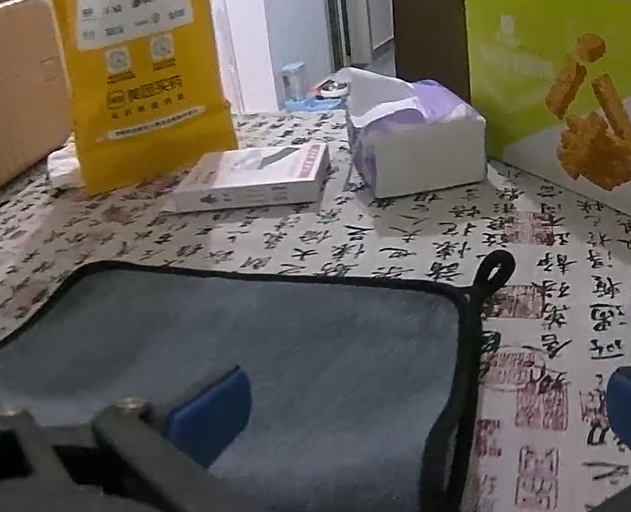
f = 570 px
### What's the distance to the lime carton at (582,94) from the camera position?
Approx. 0.385 meters.

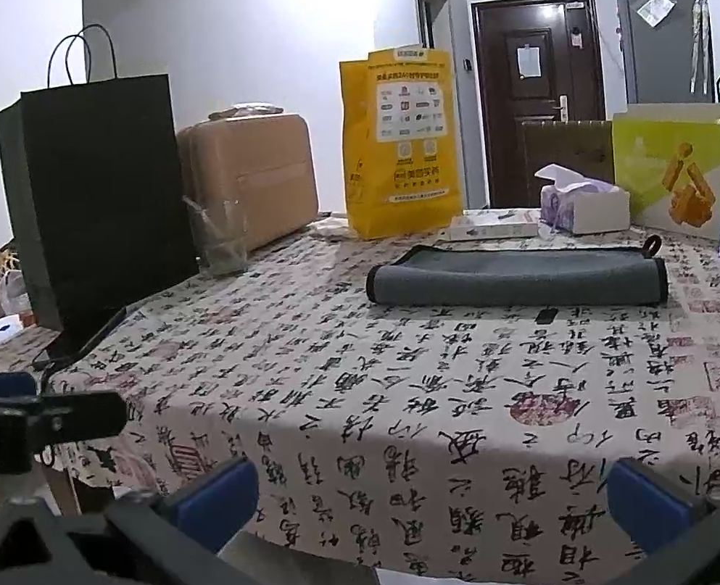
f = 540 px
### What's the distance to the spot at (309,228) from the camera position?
Approx. 1.083 meters.

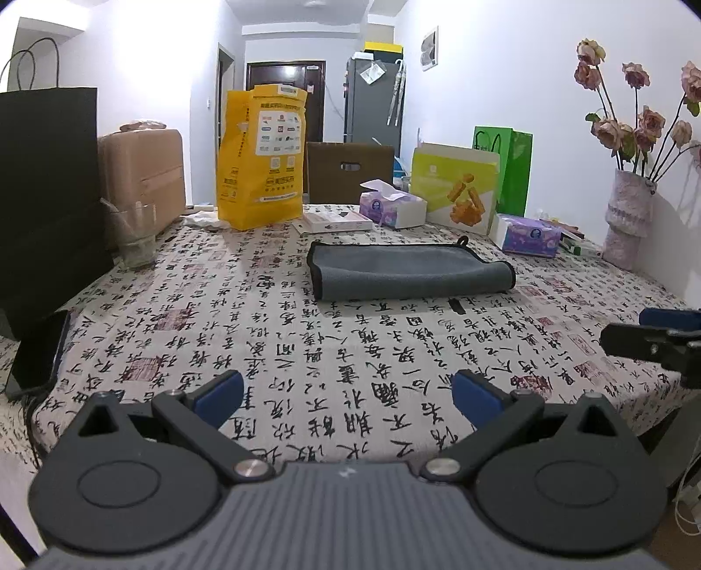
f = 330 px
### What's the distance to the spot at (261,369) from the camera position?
Approx. 0.289 meters.

